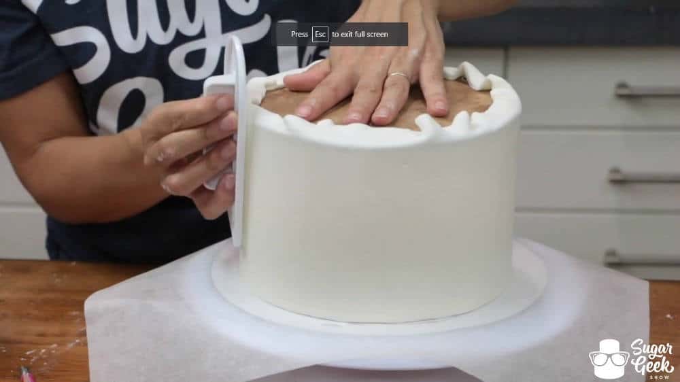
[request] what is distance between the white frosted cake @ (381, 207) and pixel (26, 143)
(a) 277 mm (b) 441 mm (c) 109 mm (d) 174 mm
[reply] b
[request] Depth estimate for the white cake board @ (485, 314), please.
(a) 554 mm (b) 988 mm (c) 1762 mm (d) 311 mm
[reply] b
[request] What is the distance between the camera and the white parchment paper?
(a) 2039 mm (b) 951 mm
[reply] b
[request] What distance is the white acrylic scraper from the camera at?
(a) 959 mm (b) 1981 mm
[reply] a
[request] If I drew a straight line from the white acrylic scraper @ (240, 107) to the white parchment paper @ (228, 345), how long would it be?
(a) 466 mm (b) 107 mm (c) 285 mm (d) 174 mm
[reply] d
